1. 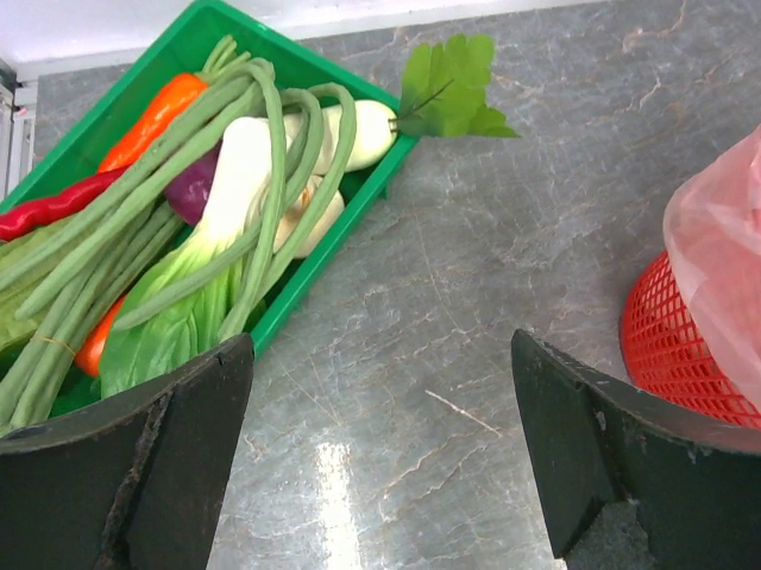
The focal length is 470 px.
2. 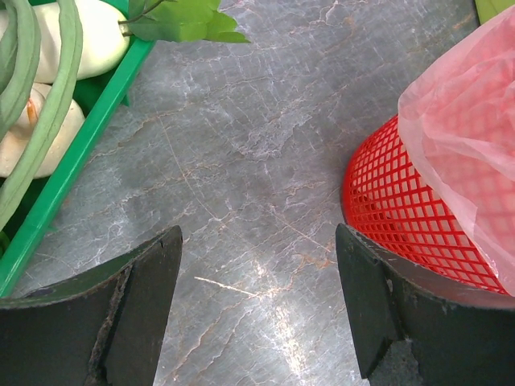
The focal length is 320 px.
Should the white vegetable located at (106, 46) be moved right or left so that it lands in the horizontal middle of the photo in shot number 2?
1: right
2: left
1
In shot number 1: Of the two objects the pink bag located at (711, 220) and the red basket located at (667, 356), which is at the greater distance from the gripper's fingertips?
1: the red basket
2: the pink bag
1
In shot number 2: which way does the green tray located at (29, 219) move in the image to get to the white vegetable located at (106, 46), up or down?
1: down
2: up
2
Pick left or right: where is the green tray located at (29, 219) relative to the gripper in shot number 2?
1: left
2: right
1
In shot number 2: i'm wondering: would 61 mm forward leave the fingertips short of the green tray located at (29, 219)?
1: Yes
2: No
2
